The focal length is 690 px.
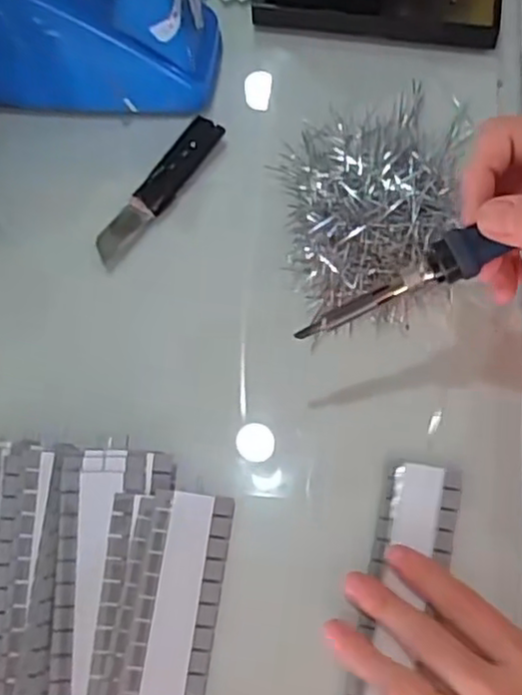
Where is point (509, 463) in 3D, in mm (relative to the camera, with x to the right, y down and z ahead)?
(133, 62, 354)

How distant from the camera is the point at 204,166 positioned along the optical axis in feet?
1.418

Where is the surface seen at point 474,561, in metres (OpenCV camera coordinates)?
(0.111, 0.112, 0.341)

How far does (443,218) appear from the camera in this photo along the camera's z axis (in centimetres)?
39.8

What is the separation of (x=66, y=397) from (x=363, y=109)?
0.253 m

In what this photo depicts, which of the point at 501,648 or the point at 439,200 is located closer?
the point at 501,648

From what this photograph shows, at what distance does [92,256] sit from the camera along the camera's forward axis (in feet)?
1.344

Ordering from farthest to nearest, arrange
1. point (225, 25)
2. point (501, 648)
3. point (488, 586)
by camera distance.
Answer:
1. point (225, 25)
2. point (488, 586)
3. point (501, 648)

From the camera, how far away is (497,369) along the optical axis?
368mm

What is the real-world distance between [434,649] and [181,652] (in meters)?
0.119

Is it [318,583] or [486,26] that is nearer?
[318,583]

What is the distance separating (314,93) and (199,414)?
224 millimetres

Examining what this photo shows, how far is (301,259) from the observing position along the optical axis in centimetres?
39.3

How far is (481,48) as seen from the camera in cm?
44.9

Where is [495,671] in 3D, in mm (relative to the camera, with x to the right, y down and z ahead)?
(102, 141, 282)

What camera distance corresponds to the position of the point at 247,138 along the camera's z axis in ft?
1.430

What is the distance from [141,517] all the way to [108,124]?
257mm

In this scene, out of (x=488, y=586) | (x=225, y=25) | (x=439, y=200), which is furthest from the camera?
(x=225, y=25)

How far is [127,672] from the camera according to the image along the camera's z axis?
0.313m

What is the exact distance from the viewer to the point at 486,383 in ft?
1.197

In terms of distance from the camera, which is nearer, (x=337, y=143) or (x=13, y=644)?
(x=13, y=644)

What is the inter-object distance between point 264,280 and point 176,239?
5.9 cm

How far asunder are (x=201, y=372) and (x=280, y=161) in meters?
0.144
